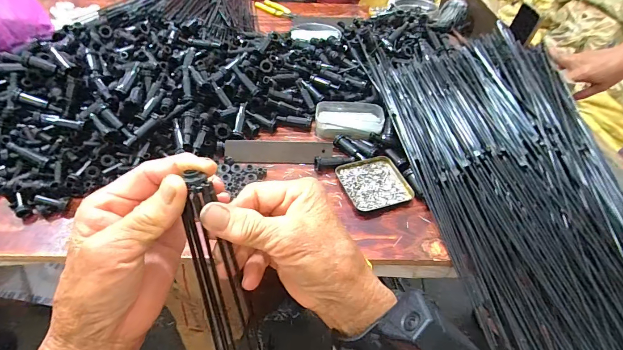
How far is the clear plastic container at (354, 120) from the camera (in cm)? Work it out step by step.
Edge pixels: (314, 120), (385, 120)
Real size ~ 12.7 cm
Size in pixels = 385 - 314 = 71 px
Focal length ~ 330 px
Depth = focal length * real size / size in pixels = 330 * 12.7 / 71 = 59.0 cm
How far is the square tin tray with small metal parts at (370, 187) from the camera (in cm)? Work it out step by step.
Edge pixels: (335, 169), (414, 196)
Real size ~ 13.1 cm
Size in pixels = sqrt((414 - 335)**2 + (196 - 169)**2) = 83 px
Depth = focal length * real size / size in pixels = 330 * 13.1 / 83 = 52.1 cm
